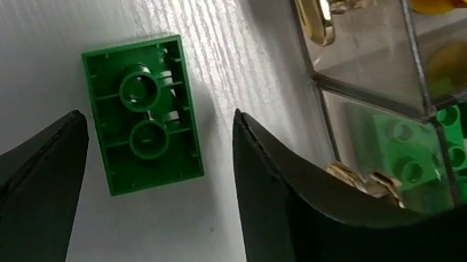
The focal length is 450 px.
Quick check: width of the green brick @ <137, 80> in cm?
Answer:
3.1 centimeters
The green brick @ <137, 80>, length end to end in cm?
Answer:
4.7 centimeters
